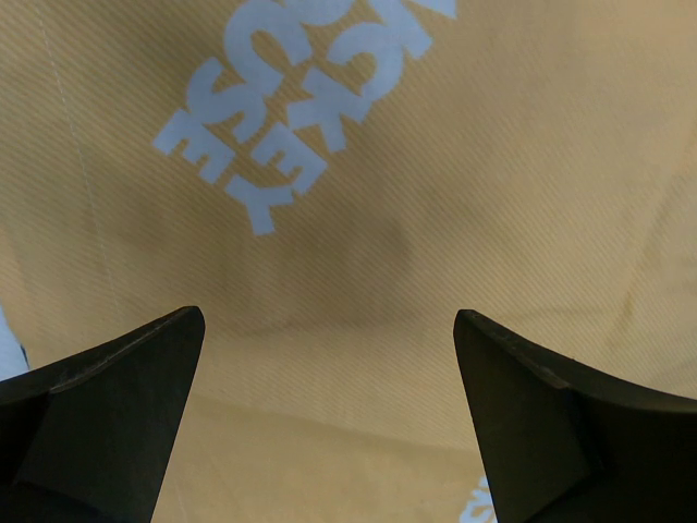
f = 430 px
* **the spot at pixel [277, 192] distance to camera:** 16.1 cm.
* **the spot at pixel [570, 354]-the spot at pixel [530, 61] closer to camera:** The spot at pixel [530, 61].
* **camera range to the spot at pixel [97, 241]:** 15.6 cm.
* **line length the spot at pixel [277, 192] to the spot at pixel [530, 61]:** 10.6 cm.
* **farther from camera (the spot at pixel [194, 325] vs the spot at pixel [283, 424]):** The spot at pixel [283, 424].
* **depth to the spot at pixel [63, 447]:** 7.7 cm.
